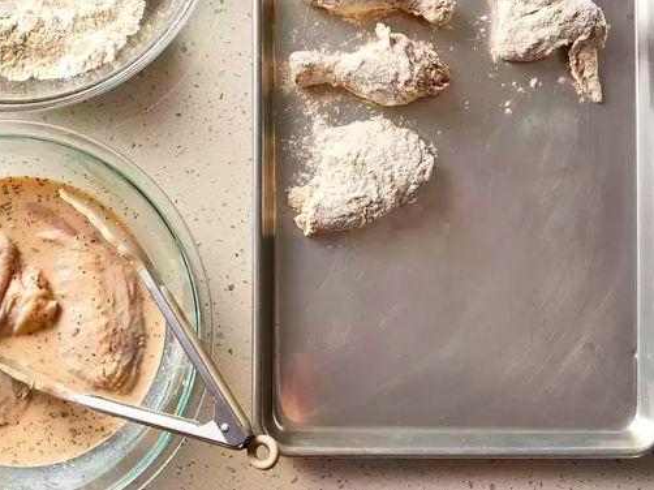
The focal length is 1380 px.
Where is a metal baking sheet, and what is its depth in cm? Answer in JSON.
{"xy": [497, 200], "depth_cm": 110.3}
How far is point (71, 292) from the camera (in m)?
1.078
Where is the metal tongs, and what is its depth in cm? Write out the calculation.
Pixel: (196, 352)
Opposite edges: (60, 196), (271, 467)
Size in the image = √((271 − 60)² + (467 − 196)²) = 343 px
True size ≈ 25.8 cm
Distance from the camera = focal length × true size ÷ size in the image = 1380 × 25.8 ÷ 343 = 103.8 cm
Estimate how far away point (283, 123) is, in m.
1.099
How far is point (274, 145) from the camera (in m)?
1.099
